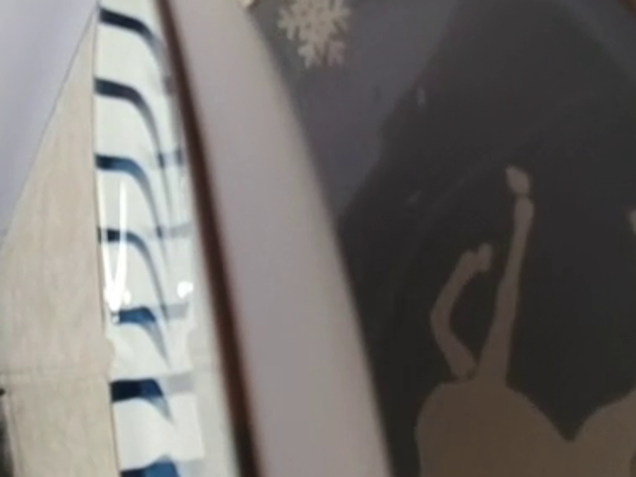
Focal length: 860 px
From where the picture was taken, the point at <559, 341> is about 6.0 in away.
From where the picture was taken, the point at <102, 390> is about 16.5 in away.
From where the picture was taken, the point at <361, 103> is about 7.8 in away.
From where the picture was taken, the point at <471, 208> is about 6.8 in away.
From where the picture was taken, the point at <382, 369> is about 8.1 in away.
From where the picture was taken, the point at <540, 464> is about 6.3 in away.
